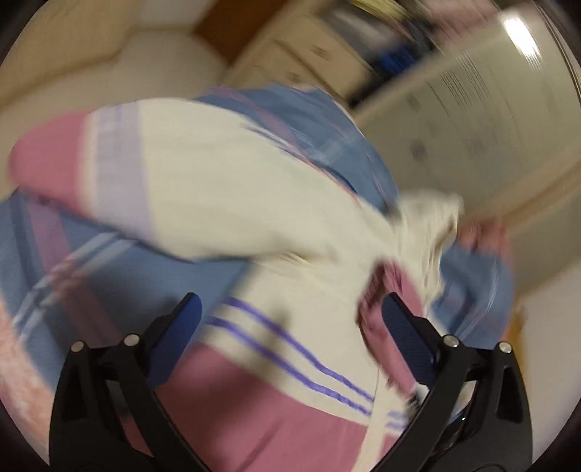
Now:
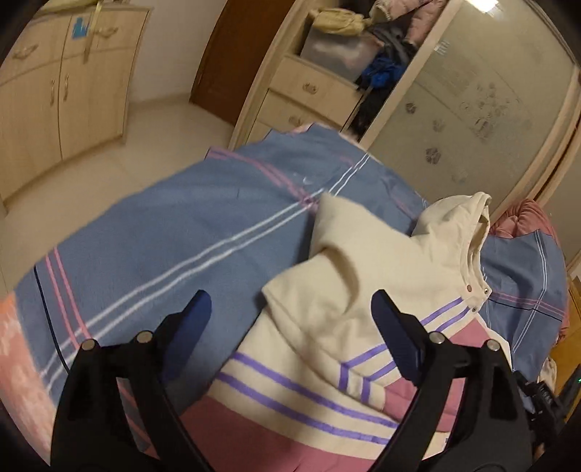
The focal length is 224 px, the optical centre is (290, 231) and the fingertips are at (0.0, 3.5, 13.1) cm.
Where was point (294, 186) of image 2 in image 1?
[288, 139]
